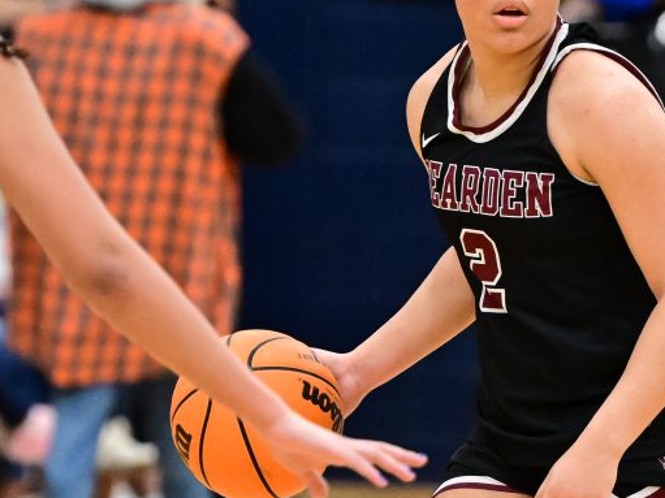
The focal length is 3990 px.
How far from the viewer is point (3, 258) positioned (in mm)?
16443

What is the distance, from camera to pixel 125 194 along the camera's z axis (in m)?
13.3

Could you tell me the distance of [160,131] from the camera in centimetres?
1328

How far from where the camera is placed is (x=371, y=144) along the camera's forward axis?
17497 millimetres

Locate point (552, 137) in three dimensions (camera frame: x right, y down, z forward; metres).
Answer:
(0.36, -0.18, 6.50)

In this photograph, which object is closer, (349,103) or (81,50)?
(81,50)

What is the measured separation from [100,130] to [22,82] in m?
7.66

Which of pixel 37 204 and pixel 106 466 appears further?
pixel 106 466

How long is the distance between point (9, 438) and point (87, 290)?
989 cm

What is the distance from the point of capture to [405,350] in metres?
7.16

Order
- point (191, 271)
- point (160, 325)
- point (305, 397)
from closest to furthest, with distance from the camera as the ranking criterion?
point (160, 325)
point (305, 397)
point (191, 271)

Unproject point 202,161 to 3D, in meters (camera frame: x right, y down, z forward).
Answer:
(-0.44, -0.29, 13.34)

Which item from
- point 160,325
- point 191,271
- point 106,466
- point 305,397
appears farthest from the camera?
point 106,466

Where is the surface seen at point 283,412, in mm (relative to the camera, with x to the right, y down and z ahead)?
(-69, 228, 5548)

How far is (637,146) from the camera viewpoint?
6.27 m

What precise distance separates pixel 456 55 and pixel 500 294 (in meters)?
0.49

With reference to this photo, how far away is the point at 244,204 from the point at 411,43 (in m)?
1.06

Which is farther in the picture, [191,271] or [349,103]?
[349,103]

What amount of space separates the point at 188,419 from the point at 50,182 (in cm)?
152

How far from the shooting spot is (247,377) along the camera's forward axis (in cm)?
555

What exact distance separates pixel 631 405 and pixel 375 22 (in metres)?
11.4

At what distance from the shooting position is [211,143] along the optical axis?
1336 centimetres

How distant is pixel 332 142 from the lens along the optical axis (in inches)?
690
